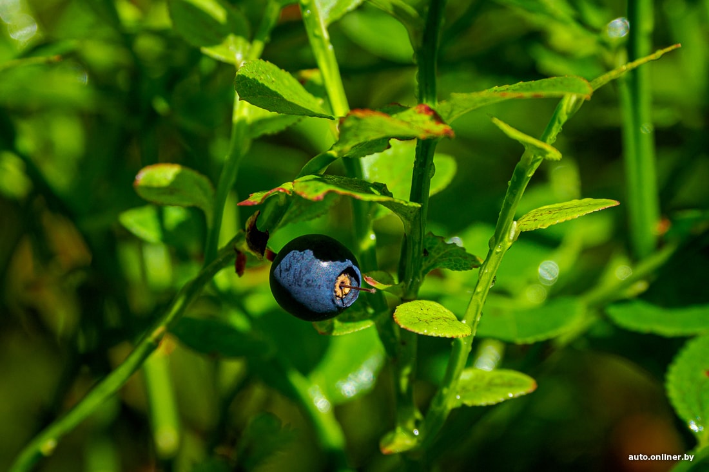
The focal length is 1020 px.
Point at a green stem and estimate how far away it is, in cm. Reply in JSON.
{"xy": [490, 270], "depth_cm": 9.6}
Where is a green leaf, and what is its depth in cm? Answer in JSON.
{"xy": [340, 188], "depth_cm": 8.7}
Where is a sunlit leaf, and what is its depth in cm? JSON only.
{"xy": [512, 92], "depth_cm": 8.5}
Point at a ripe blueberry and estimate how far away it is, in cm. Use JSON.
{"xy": [314, 277], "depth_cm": 9.6}
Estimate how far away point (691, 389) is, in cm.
12.9
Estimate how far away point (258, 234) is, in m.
0.099
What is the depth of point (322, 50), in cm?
10.6
